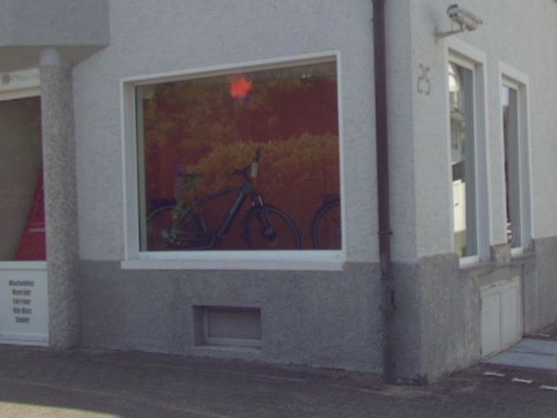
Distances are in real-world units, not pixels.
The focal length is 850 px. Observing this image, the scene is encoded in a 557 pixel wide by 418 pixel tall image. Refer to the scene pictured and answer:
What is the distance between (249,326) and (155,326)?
40.0 inches

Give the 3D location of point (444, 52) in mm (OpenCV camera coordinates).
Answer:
(1564, -1429, 8000)

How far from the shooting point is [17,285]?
963cm

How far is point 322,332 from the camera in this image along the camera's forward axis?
7765 mm

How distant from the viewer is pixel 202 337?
8.59m

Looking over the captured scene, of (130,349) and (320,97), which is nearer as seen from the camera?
(130,349)

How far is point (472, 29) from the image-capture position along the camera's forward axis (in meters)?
7.77

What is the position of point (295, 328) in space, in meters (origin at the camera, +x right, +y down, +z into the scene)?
(0.16, 1.07, 7.89)

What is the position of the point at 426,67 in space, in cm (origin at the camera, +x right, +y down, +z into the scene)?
(133, -123, 760)

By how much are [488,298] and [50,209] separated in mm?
4680

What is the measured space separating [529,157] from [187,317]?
16.6 ft

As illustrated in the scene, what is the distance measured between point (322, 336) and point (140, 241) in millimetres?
2417

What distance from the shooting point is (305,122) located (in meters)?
9.90

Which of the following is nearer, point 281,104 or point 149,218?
point 149,218

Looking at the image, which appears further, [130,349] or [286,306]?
[130,349]

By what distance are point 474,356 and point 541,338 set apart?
2893mm

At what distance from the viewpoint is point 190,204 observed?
10.1m

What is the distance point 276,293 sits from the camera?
315 inches

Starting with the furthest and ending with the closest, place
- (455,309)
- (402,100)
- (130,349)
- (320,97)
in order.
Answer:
(320,97) → (130,349) → (455,309) → (402,100)

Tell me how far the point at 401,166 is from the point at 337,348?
1.70 m

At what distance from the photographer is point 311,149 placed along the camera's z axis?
32.3 ft

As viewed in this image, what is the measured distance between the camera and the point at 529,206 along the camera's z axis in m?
10.9

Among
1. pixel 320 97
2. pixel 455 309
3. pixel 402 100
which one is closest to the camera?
pixel 402 100
